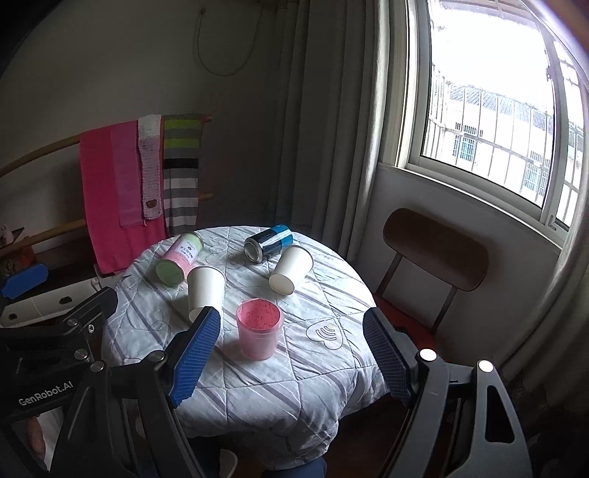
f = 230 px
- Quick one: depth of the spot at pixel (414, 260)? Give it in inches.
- roughly 30.1 inches
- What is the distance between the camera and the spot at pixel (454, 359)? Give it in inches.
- roughly 26.9 inches
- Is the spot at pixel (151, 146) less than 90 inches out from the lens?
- yes
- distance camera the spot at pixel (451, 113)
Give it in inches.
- roughly 26.1 inches
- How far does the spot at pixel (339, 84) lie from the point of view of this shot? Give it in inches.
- roughly 31.6 inches
